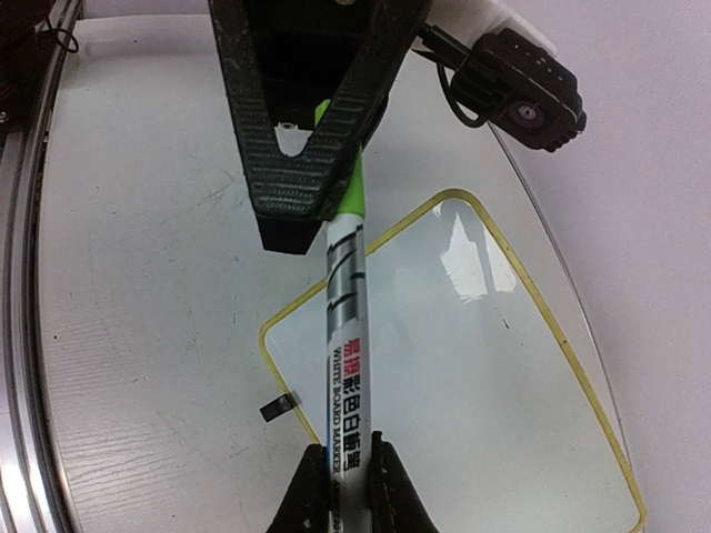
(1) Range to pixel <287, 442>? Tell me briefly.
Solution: Somewhere near 310 millimetres.
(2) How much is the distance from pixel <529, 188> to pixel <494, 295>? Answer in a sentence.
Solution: It comes to 522 millimetres.
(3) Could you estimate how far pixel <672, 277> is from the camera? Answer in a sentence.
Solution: It's roughly 430 millimetres from the lens.
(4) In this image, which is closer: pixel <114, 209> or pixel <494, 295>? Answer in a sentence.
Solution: Pixel <494, 295> is closer.
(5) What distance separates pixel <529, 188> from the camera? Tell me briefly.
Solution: Looks like 655 millimetres.
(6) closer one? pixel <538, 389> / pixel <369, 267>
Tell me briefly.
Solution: Pixel <538, 389>, it seems.
